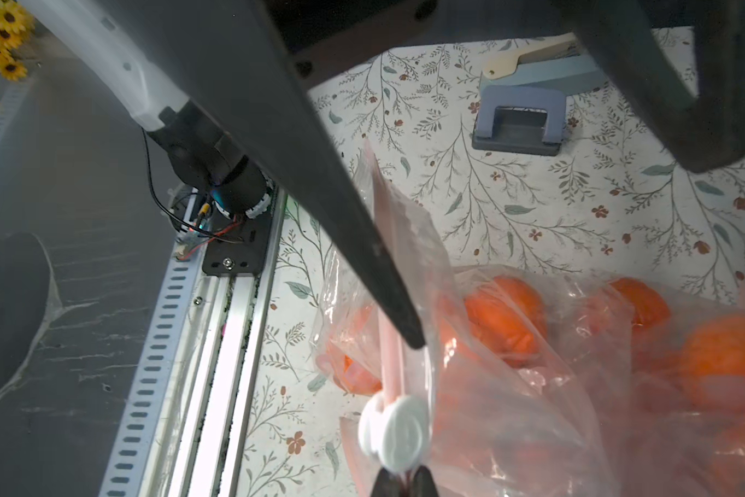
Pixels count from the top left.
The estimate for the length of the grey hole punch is 10.1 centimetres.
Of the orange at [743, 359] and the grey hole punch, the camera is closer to the orange.
